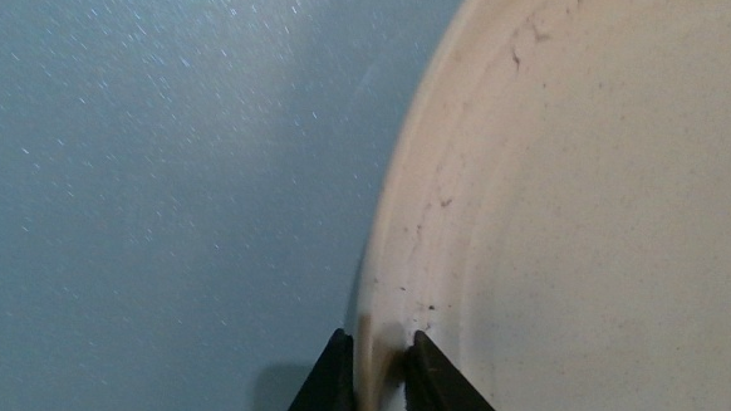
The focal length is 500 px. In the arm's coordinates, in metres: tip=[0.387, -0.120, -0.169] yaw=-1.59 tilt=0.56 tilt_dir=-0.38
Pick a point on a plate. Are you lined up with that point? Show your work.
Plate: at (559, 249)
Spot straight below the gripper: (376, 347)
Gap right in the image ~ 0.042 m
Gap up in the image ~ 0.021 m
Image right, in the arm's axes = (cos(yaw), sin(yaw)) = (cos(-1.59), sin(-1.59)) = (-0.019, -1.000)
Image up, in the arm's axes = (-sin(yaw), cos(yaw)) = (1.000, -0.019)
Move = gap right * image right + gap up * image up = 0.042 * (-0.019, -1.000) + 0.021 * (1.000, -0.019) = (0.020, -0.042) m
Target = tip + move = (0.387, -0.120) + (0.020, -0.042) = (0.407, -0.162) m
Distance to move = sqrt(0.020**2 + (-0.042)**2) = 0.047 m
Lined up (within 0.02 m)? 0.047 >= 0.02, so no
